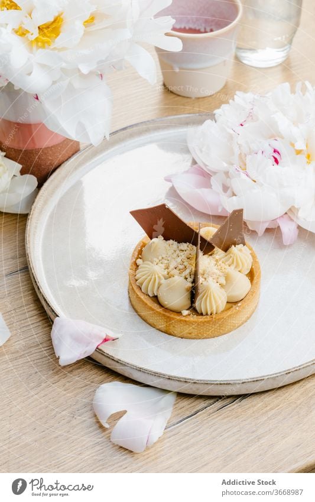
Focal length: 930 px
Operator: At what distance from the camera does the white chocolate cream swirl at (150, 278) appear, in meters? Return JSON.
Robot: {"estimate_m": 0.583}
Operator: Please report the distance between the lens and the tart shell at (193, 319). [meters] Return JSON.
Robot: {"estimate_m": 0.570}
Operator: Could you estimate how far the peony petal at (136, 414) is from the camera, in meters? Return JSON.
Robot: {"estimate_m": 0.546}
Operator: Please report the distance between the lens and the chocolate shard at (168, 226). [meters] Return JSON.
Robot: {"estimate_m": 0.600}
